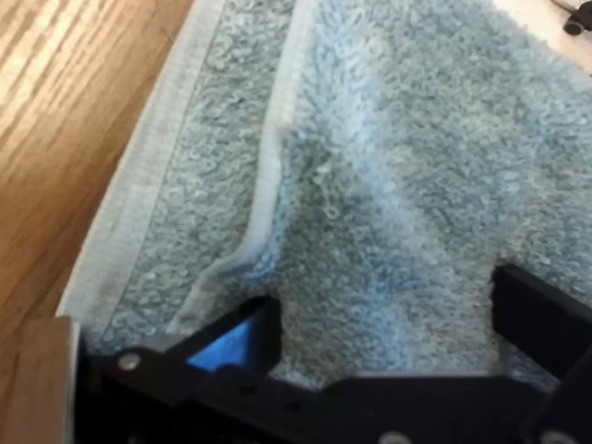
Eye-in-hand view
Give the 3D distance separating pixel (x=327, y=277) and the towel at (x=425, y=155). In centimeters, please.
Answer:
4.7
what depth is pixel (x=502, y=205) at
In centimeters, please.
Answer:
13.9
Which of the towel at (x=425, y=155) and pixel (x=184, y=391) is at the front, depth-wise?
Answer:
pixel (x=184, y=391)
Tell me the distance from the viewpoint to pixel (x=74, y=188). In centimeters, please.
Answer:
12.5
